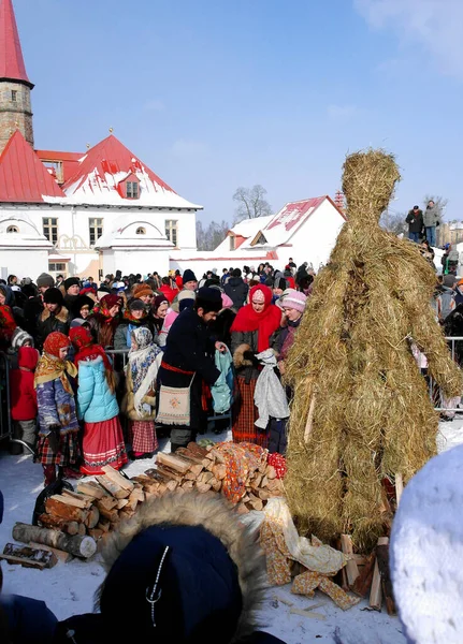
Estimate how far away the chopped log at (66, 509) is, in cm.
455.9
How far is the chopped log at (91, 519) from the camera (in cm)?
460.2
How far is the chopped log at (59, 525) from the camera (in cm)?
447.7
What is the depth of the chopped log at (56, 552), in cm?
432.0
